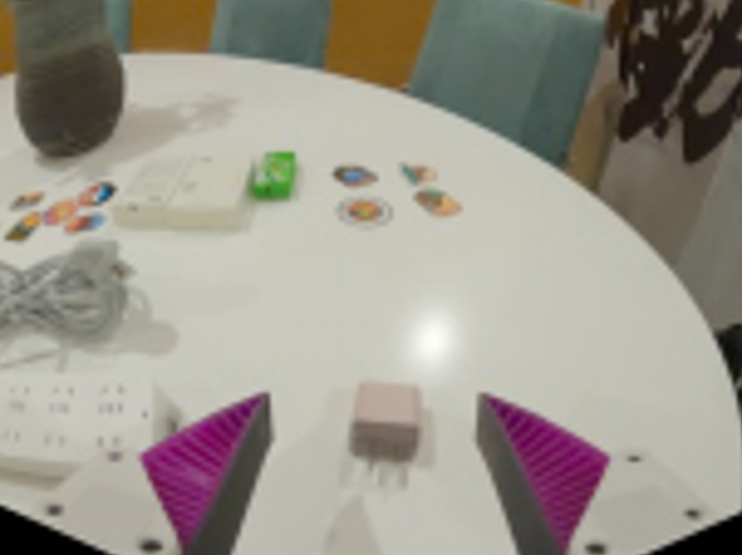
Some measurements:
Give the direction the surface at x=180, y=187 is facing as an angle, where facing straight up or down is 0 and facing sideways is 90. About 1°
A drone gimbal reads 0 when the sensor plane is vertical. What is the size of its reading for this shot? About 42°
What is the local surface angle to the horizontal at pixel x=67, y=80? About 84°
